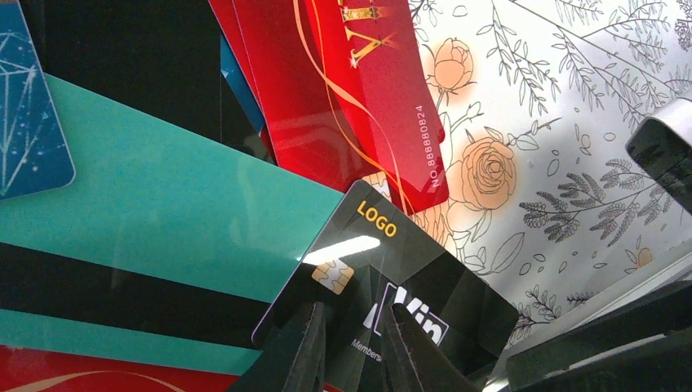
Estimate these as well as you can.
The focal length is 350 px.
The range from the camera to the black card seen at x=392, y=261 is 0.11m.
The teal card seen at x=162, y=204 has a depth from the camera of 0.08m.
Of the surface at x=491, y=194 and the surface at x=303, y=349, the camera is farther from the surface at x=491, y=194.
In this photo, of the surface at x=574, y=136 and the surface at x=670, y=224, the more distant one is the surface at x=670, y=224.
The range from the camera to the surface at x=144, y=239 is 0.08m.
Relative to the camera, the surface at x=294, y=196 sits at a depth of 0.10m.
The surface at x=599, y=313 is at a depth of 0.15m.
